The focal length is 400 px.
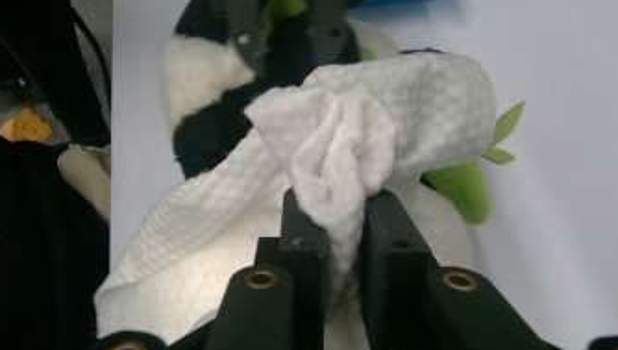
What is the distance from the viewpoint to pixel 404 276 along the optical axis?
0.238 feet

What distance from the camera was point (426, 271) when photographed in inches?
2.85

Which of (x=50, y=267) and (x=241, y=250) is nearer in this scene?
(x=241, y=250)

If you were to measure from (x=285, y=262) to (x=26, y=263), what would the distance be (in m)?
0.30

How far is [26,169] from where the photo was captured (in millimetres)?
349

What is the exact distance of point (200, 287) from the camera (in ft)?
0.33

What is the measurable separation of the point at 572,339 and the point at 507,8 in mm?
256

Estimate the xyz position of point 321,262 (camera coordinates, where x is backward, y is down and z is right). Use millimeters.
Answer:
(-75, 16, 2)

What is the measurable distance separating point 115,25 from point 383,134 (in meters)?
0.34

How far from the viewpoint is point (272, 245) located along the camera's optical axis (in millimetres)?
87

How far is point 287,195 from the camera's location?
0.10 meters

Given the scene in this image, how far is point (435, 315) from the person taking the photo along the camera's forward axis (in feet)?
0.21

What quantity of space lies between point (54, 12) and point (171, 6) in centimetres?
14.7

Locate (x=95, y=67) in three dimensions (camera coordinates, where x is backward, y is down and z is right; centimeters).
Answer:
(-126.3, -34.3, -68.2)

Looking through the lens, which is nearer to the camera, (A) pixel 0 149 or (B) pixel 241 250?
(B) pixel 241 250

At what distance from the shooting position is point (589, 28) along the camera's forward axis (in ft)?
1.05

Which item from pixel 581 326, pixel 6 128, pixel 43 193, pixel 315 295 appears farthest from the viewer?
pixel 6 128

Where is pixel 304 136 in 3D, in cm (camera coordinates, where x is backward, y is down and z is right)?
(-9.4, -0.9, -0.1)

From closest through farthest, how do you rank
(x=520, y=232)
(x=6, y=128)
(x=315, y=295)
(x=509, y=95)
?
(x=315, y=295), (x=520, y=232), (x=509, y=95), (x=6, y=128)

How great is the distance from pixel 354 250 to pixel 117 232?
21.4 cm

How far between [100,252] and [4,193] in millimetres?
87

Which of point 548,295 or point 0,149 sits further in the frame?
point 0,149

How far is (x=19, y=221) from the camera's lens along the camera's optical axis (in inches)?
11.91
